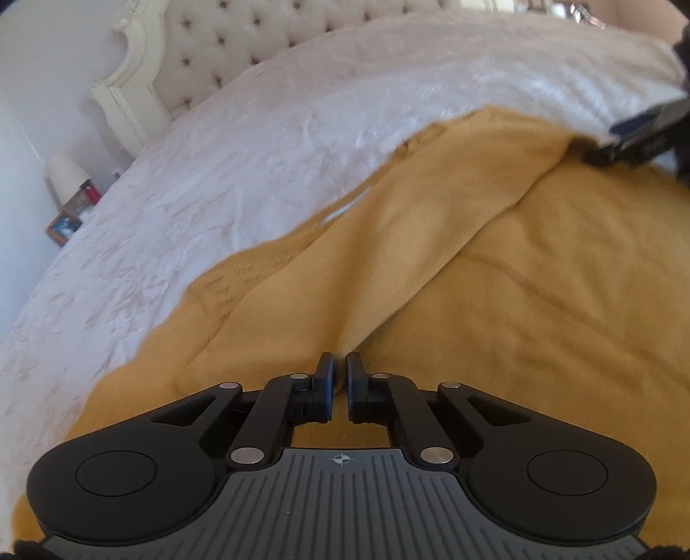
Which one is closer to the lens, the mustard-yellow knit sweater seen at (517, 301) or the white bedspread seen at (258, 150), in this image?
the mustard-yellow knit sweater
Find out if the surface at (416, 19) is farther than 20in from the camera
yes
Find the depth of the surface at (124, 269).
13.2in
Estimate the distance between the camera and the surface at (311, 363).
5.8in
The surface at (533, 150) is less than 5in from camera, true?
no
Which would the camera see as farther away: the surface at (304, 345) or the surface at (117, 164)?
the surface at (117, 164)
